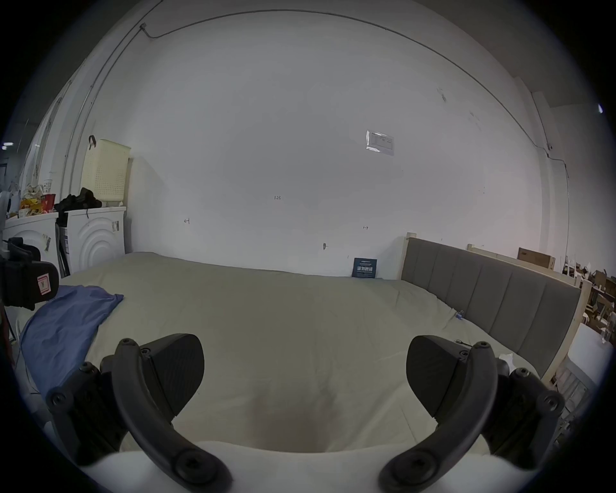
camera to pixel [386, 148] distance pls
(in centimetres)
roughly 111.9 centimetres
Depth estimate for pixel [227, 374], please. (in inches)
roughly 12.4 inches
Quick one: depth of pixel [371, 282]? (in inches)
roughly 42.2 inches
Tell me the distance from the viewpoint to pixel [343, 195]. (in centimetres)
roughly 115.5 centimetres
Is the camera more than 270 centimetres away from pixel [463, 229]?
no
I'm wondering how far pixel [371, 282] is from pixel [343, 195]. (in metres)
roughly 0.586 metres
